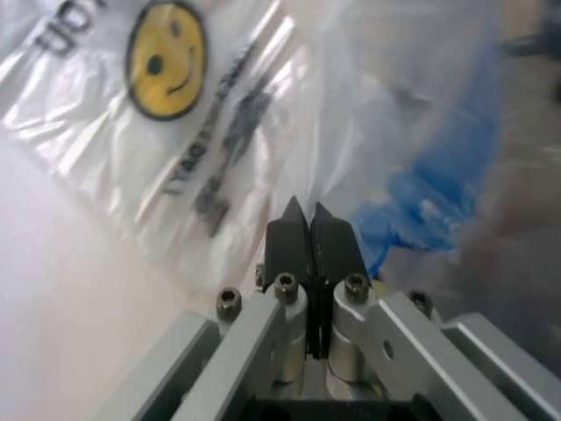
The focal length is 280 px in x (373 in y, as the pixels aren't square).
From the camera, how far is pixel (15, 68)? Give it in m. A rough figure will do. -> 0.25 meters
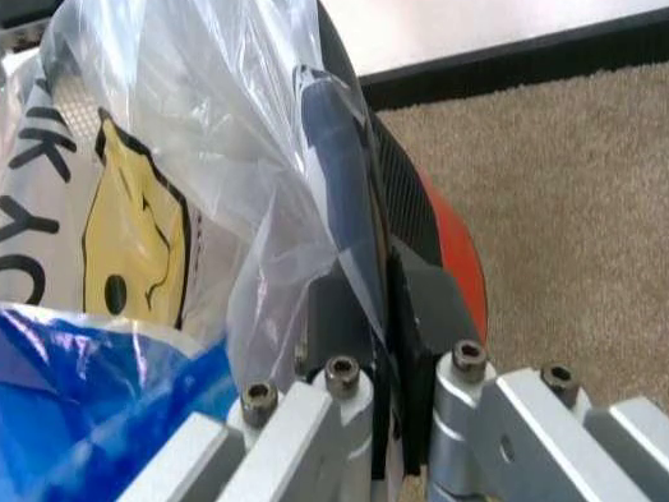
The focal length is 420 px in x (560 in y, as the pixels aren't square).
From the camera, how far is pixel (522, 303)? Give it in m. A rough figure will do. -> 0.42 meters
